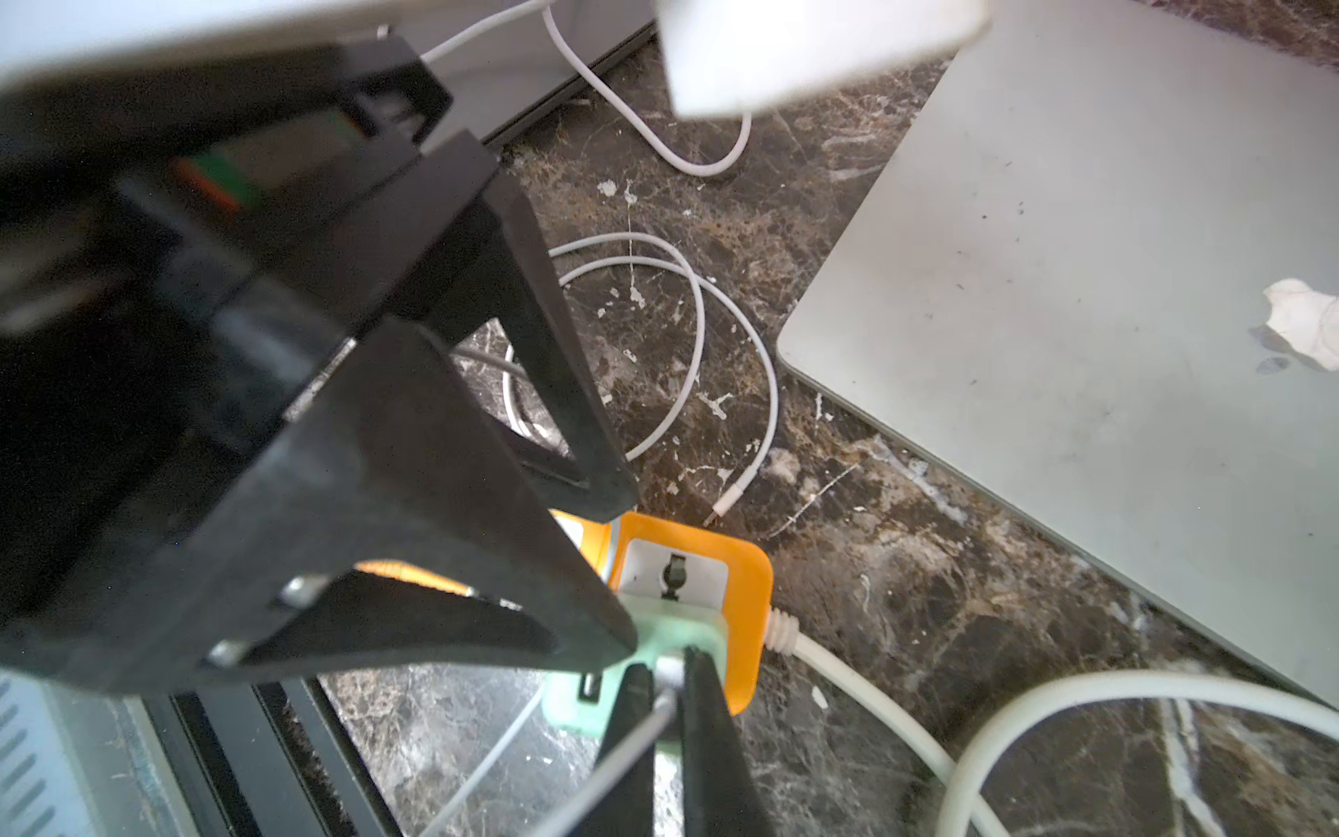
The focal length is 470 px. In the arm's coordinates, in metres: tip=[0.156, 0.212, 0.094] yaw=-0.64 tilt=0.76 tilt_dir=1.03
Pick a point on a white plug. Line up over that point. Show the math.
White plug: at (669, 669)
Spot straight below the gripper: (690, 630)
Offset right in the image ≈ 0.000 m
Offset up in the image ≈ 0.002 m
Image right, in the arm's axes = (cos(yaw), sin(yaw)) = (cos(-0.64), sin(-0.64)) = (0.802, -0.597)
Image up, in the arm's axes = (-sin(yaw), cos(yaw)) = (0.597, 0.802)
Move = offset right × image right + offset up × image up = 0.000 × (0.802, -0.597) + 0.002 × (0.597, 0.802) = (0.001, 0.002) m
Goal = tip + move = (0.156, 0.212) + (0.001, 0.002) = (0.157, 0.214) m
Length of the move = √(0.001² + 0.002²) = 0.002 m
Already lined up (within 0.02 m)? 0.002 < 0.02, so yes
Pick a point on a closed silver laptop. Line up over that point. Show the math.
Closed silver laptop: at (1087, 289)
Spot straight below the gripper: (690, 630)
Offset right in the image ≈ 0.150 m
Offset up in the image ≈ 0.114 m
Image right, in the arm's axes = (cos(yaw), sin(yaw)) = (cos(-0.64), sin(-0.64)) = (0.802, -0.597)
Image up, in the arm's axes = (-sin(yaw), cos(yaw)) = (0.597, 0.802)
Move = offset right × image right + offset up × image up = 0.150 × (0.802, -0.597) + 0.114 × (0.597, 0.802) = (0.188, 0.002) m
Goal = tip + move = (0.156, 0.212) + (0.188, 0.002) = (0.344, 0.214) m
Length of the move = √(0.188² + 0.002²) = 0.188 m
Already lined up (within 0.02 m)? 0.188 ≥ 0.02, so no
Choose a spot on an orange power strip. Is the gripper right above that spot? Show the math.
Orange power strip: at (750, 616)
Spot straight below the gripper: (690, 630)
Offset right in the image ≈ 0.020 m
Offset up in the image ≈ 0.008 m
Image right, in the arm's axes = (cos(yaw), sin(yaw)) = (cos(-0.64), sin(-0.64)) = (0.802, -0.597)
Image up, in the arm's axes = (-sin(yaw), cos(yaw)) = (0.597, 0.802)
Move = offset right × image right + offset up × image up = 0.020 × (0.802, -0.597) + 0.008 × (0.597, 0.802) = (0.021, -0.006) m
Goal = tip + move = (0.156, 0.212) + (0.021, -0.006) = (0.177, 0.206) m
Length of the move = √(0.021² + (-0.006)²) = 0.022 m
Lined up (within 0.02 m)? 0.022 ≥ 0.02, so no
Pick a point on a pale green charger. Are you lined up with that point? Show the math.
Pale green charger: at (570, 697)
Spot straight below the gripper: (690, 630)
Offset right in the image ≈ -0.024 m
Offset up in the image ≈ -0.005 m
Image right, in the arm's axes = (cos(yaw), sin(yaw)) = (cos(-0.64), sin(-0.64)) = (0.802, -0.597)
Image up, in the arm's axes = (-sin(yaw), cos(yaw)) = (0.597, 0.802)
Move = offset right × image right + offset up × image up = -0.024 × (0.802, -0.597) + (-0.005) × (0.597, 0.802) = (-0.022, 0.010) m
Goal = tip + move = (0.156, 0.212) + (-0.022, 0.010) = (0.134, 0.222) m
Length of the move = √((-0.022)² + 0.010²) = 0.024 m
Lined up (within 0.02 m)? 0.024 ≥ 0.02, so no
